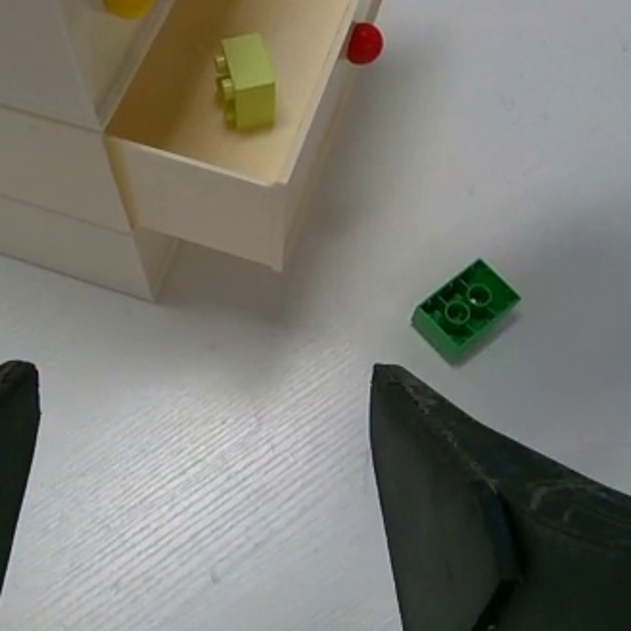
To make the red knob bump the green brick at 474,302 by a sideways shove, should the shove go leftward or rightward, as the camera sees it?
rightward

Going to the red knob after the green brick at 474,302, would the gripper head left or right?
left

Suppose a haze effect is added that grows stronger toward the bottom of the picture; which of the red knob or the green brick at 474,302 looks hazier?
the green brick

